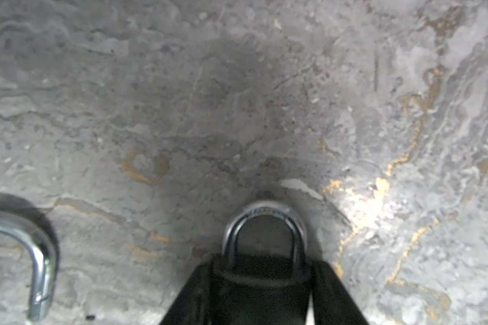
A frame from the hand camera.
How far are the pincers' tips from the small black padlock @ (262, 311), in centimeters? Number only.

1.2

